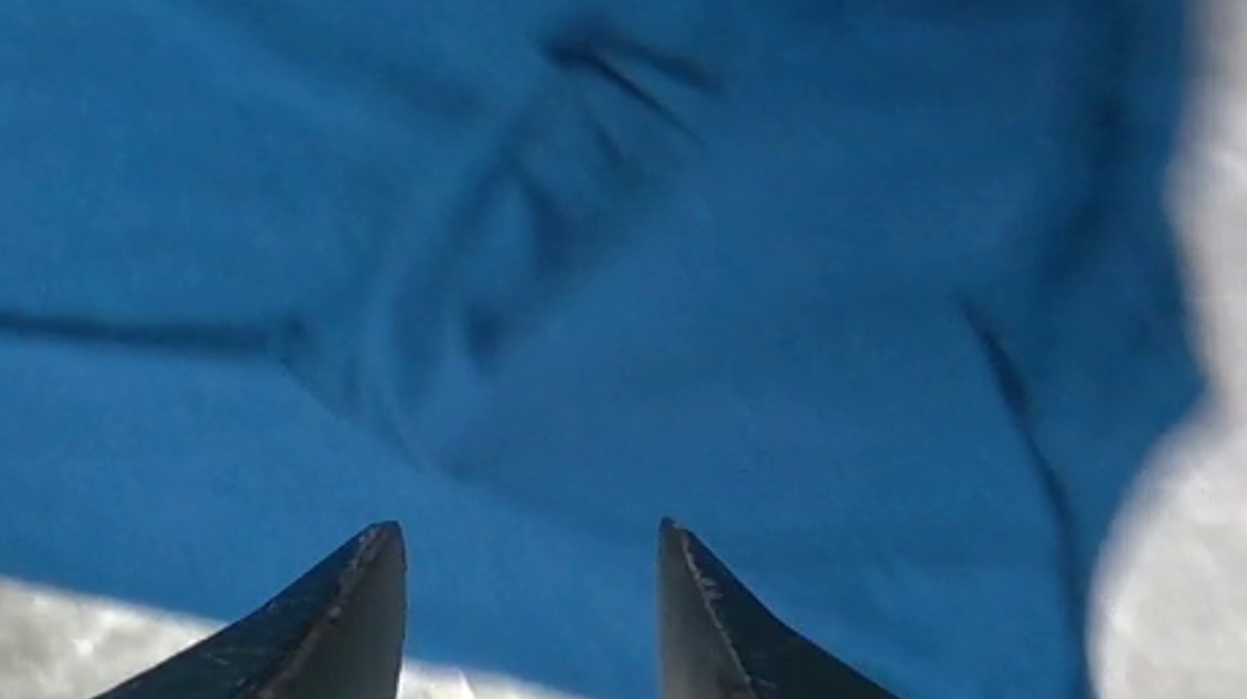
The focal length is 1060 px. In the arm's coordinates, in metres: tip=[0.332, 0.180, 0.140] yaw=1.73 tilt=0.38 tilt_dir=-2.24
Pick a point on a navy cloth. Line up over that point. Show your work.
Navy cloth: pixel (209, 174)
Where the gripper would land: (680, 219)
Gap right in the picture ≈ -0.126 m
Gap up in the picture ≈ -0.004 m
Picture right, in the arm's axes = (cos(yaw), sin(yaw)) = (cos(1.73), sin(1.73)) = (-0.159, 0.987)
Picture up, in the arm's axes = (-sin(yaw), cos(yaw)) = (-0.987, -0.159)
Move = gap right · picture right + gap up · picture up = -0.126 · (-0.159, 0.987) + (-0.004) · (-0.987, -0.159) = (0.024, -0.124) m
Target = tip + move = (0.332, 0.180) + (0.024, -0.124) = (0.356, 0.056) m
Distance to move = √(0.024² + (-0.124)²) = 0.126 m
Lined up to begin with (within 0.02 m)? 0.126 ≥ 0.02, so no
